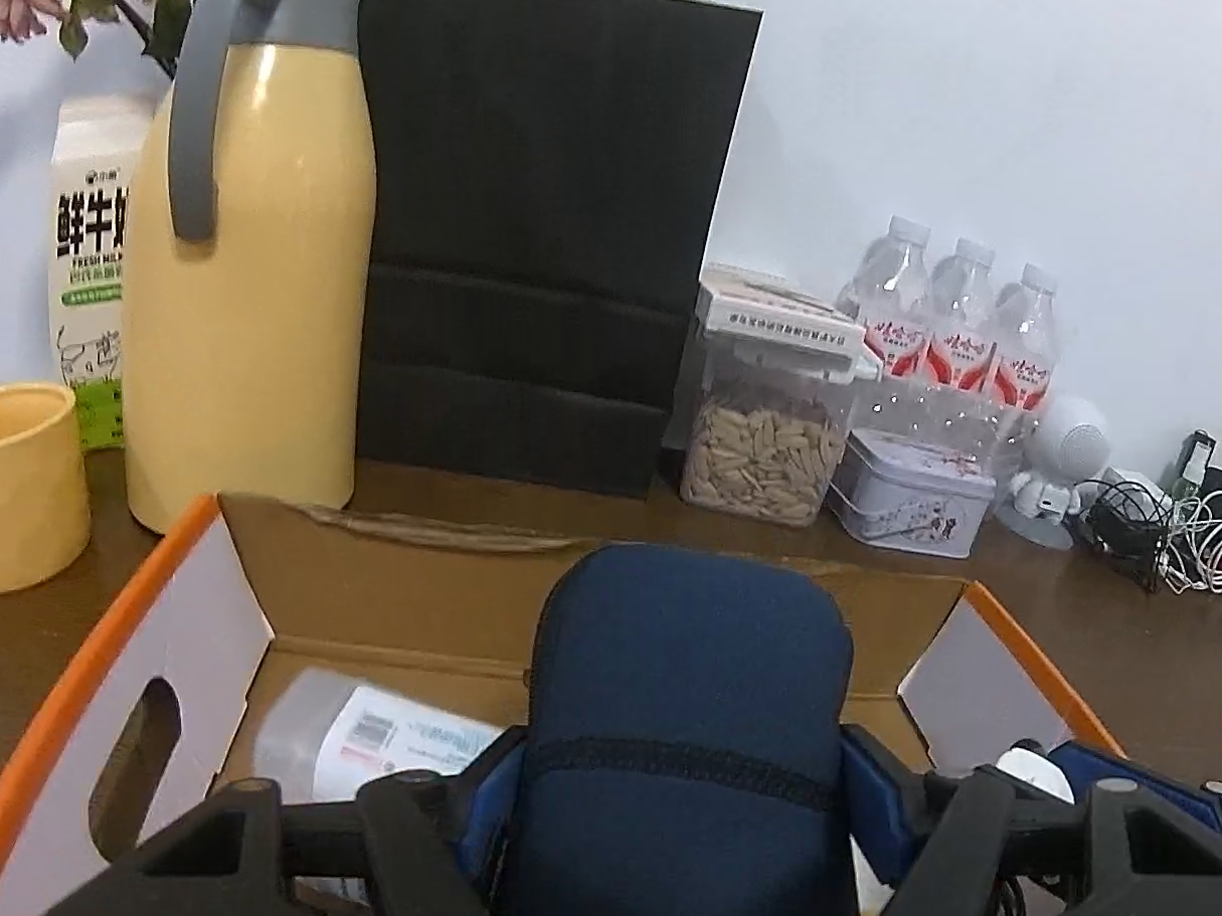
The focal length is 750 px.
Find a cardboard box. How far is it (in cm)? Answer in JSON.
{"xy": [252, 592], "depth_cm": 26.7}
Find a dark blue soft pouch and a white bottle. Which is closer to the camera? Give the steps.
Dark blue soft pouch: pixel (683, 810), depth ≈ 11.5 cm
White bottle: pixel (884, 293), depth ≈ 54.3 cm
Depths: 11.5 < 54.3
Closer: dark blue soft pouch
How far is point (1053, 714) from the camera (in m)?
0.26
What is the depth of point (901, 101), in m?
0.49
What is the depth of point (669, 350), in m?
0.45
